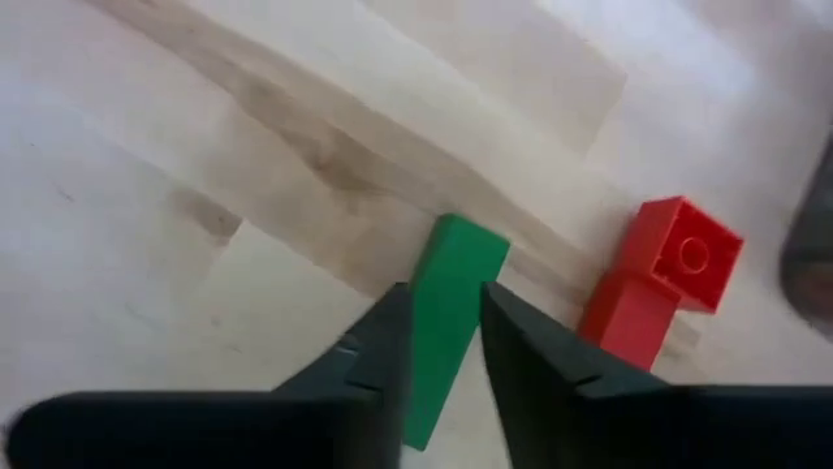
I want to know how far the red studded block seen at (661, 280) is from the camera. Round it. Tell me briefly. It's about 15 centimeters away.
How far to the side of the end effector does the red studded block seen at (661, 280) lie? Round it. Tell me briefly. It's 7 centimeters to the right.
